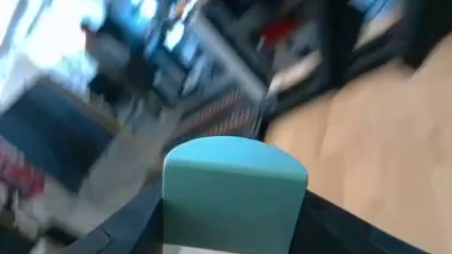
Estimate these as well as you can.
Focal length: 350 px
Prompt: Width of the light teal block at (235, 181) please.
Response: The real width of the light teal block at (235, 181) is roughly 1.5 inches.

